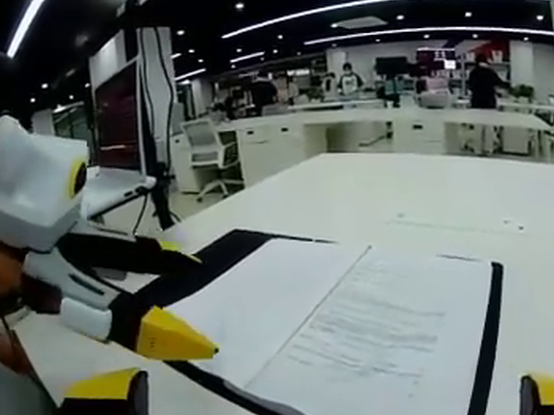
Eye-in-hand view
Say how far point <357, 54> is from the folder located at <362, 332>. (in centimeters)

Looks like 663.6 cm.

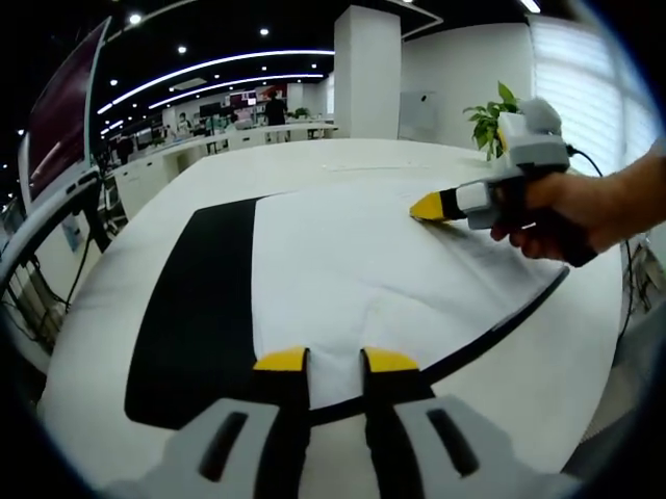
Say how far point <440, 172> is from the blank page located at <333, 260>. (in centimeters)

Looks like 46.1 cm.

